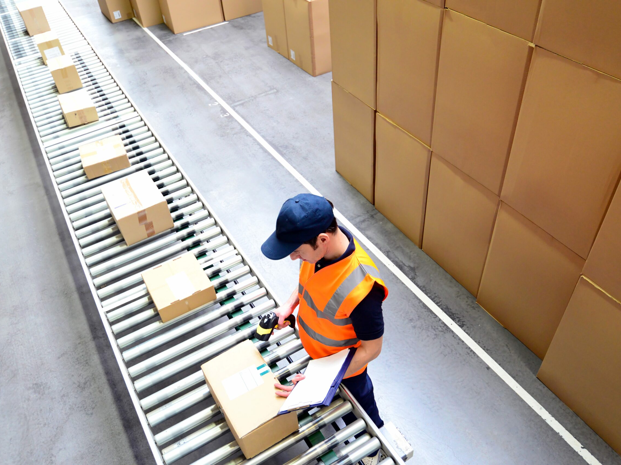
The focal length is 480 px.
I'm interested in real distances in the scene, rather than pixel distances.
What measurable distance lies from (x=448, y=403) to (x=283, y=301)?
5.54 ft

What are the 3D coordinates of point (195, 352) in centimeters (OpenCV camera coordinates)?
(-82, 86, 345)

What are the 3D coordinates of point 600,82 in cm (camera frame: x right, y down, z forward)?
(155, -80, 261)

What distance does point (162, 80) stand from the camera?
8.35 m

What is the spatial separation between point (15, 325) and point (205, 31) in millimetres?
7255

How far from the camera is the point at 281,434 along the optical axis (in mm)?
2754

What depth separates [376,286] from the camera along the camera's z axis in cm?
236

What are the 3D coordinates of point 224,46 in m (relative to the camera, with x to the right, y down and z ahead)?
(-1.64, -3.55, 9.23)

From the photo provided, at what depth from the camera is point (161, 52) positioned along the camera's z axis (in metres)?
9.25

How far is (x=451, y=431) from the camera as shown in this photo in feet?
12.0

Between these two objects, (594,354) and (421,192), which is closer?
(594,354)

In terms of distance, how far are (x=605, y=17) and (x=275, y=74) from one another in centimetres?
634

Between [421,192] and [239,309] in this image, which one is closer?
[239,309]

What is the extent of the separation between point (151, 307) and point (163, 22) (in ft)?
28.3

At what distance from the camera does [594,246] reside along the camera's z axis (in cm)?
295

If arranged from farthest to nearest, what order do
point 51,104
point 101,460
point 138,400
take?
point 51,104
point 101,460
point 138,400

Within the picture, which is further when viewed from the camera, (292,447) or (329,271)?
(292,447)

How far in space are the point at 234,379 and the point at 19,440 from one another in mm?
2216

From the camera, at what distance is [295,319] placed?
323 centimetres

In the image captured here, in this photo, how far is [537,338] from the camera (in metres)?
3.94

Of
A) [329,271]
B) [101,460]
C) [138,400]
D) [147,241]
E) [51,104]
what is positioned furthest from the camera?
[51,104]

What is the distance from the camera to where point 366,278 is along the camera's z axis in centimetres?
233

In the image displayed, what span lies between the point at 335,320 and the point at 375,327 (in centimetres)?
21
